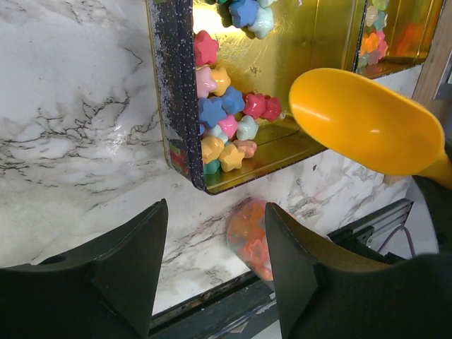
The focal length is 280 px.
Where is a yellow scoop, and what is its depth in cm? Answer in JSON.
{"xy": [360, 119], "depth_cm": 21.3}
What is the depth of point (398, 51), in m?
0.368
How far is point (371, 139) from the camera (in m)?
0.220
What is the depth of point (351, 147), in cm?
22.1
